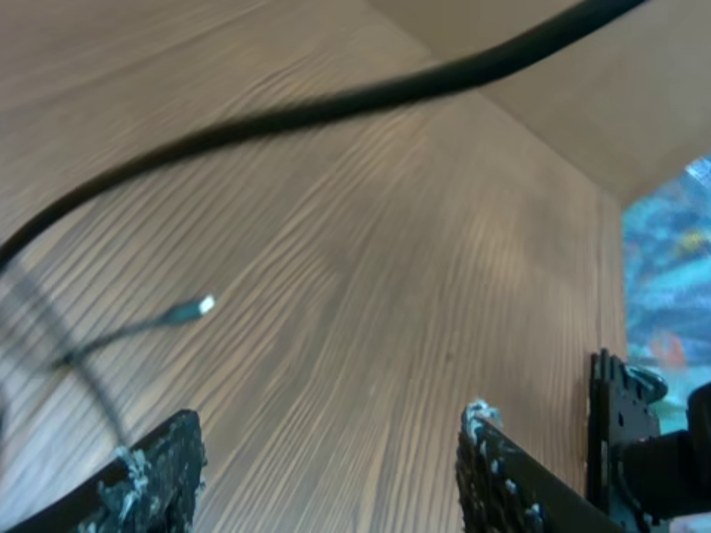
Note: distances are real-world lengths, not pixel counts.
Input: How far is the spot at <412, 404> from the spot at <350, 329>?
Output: about 8 cm
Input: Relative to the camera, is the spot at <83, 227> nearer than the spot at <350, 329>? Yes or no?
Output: yes
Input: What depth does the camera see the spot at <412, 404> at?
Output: about 40 cm
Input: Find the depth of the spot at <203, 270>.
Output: about 37 cm
